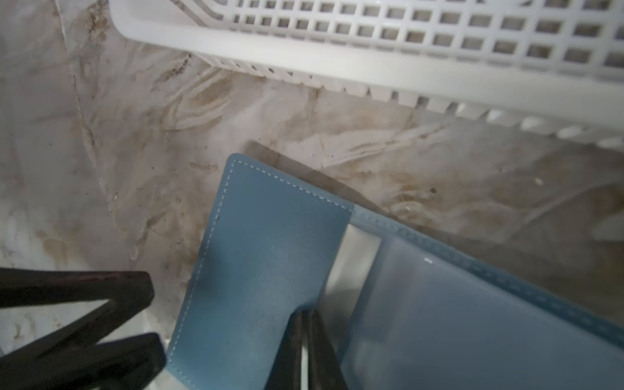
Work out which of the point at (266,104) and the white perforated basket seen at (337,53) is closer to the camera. The white perforated basket seen at (337,53) sits closer.
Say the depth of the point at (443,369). Roughly 8.0 cm from the viewpoint.
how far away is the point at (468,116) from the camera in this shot I'd estimate 8.4 cm.
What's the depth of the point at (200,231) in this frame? Roughly 12.2 cm.
